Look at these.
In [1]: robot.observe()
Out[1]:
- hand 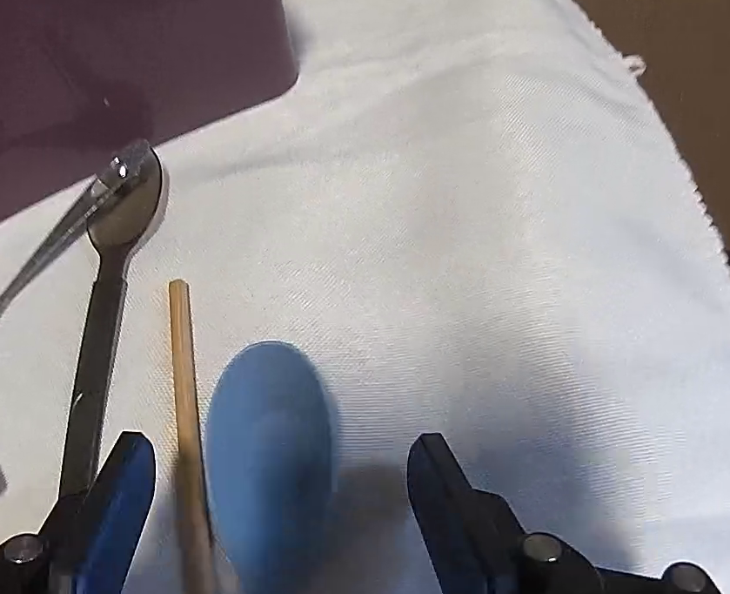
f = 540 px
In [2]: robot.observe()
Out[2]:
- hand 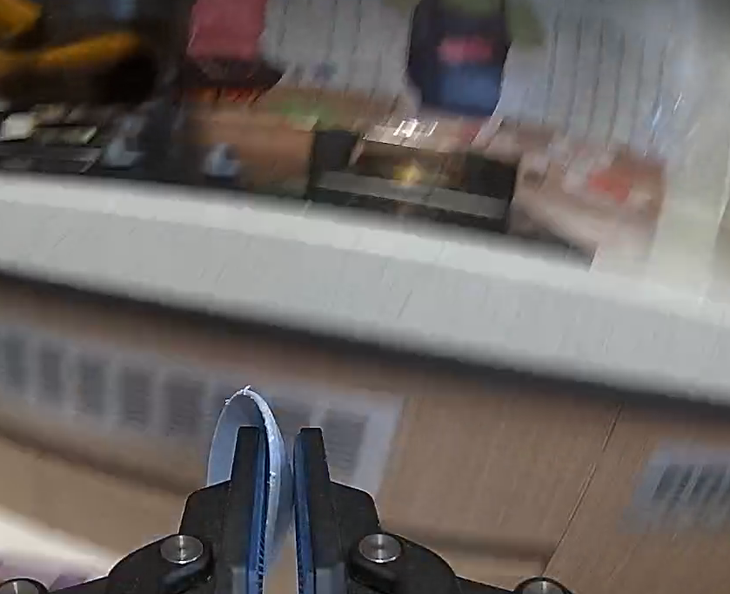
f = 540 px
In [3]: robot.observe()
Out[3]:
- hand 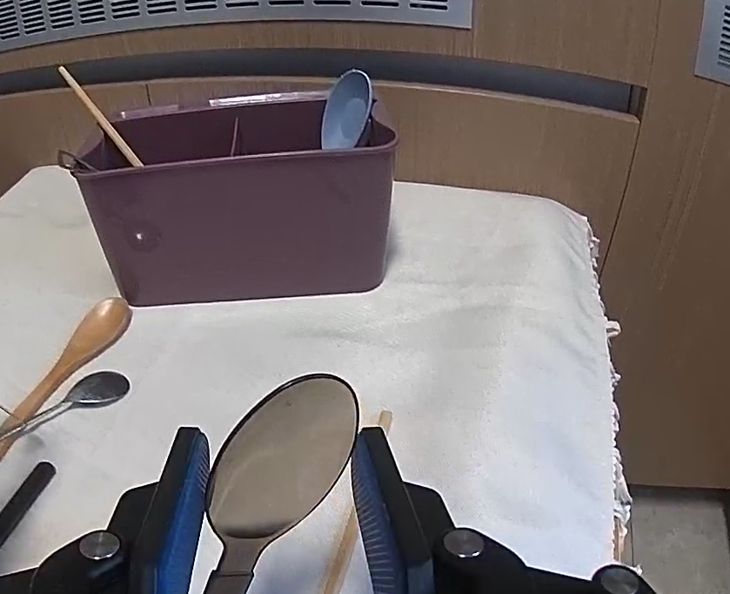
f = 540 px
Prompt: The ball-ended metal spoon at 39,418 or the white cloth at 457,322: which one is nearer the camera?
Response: the ball-ended metal spoon

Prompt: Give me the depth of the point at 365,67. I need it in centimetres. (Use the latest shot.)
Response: 41.4 centimeters

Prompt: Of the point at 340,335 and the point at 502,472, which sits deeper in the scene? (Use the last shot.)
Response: the point at 340,335

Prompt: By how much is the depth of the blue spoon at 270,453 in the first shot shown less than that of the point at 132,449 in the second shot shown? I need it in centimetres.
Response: 23.3 centimeters

